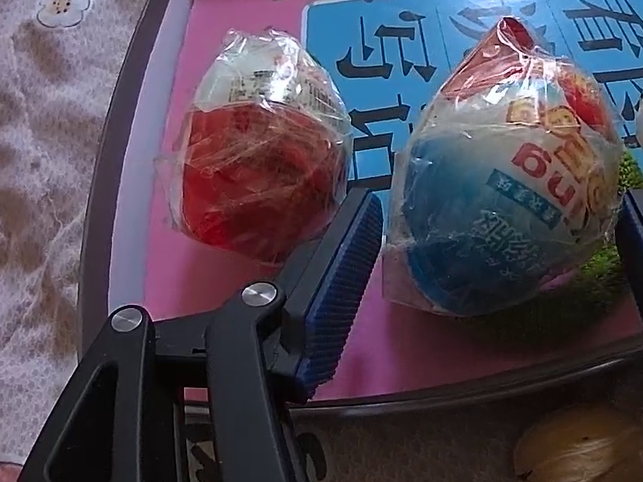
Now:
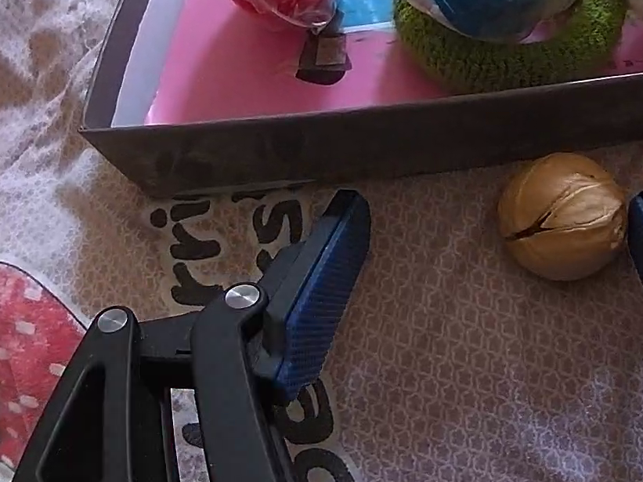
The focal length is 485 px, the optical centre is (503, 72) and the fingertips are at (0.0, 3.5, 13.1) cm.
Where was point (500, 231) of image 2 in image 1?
[517, 471]
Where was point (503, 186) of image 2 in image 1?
[516, 436]
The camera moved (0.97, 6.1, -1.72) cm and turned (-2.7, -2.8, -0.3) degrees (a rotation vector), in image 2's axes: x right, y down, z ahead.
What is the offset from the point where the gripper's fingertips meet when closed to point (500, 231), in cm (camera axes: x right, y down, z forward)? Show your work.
In image 1: (517, 471)
Lens distortion: too large to triangulate
Depth by eye ≈ 11.2 cm
Right of the camera = (x − centre x) × depth / focal length = (500 − 503) × 11.2 / 485 = -0.1 cm
Down from the camera = (y − centre y) × depth / focal length = (231 − 72) × 11.2 / 485 = 3.7 cm
Offset = (right, down, depth) − fingertips = (-0.1, 3.7, 11.2) − (0.0, 3.5, 13.1) = (-0.1, 0.2, -1.9) cm
Would closing now pinch that exact spot? yes
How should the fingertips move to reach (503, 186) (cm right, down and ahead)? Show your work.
In image 1: (516, 436)
Lens distortion: too large to triangulate
Depth by eye ≈ 13.2 cm
Right of the camera = (x − centre x) × depth / focal length = (503 − 503) × 13.2 / 485 = 0.0 cm
Down from the camera = (y − centre y) × depth / focal length = (186 − 72) × 13.2 / 485 = 3.1 cm
Offset = (right, down, depth) − fingertips = (0.0, 3.1, 13.2) − (0.0, 3.5, 13.1) = (0.0, -0.4, 0.1) cm
Would closing now pinch that exact spot? yes
